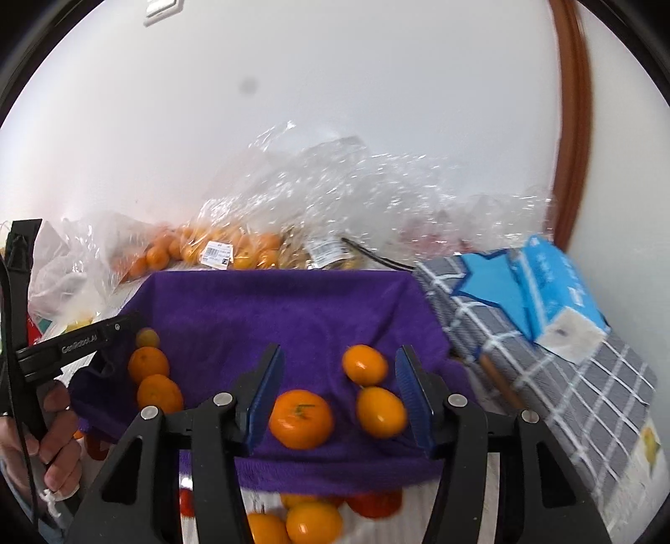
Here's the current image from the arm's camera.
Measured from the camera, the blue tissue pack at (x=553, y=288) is 19.4 cm away.
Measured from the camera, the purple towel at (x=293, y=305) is 27.8 cm away.
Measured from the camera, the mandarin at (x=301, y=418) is 14.2 cm away.
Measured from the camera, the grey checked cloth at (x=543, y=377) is 15.1 cm away.
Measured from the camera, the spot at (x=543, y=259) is 23.0 cm away.
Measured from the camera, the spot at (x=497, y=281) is 26.4 cm away.
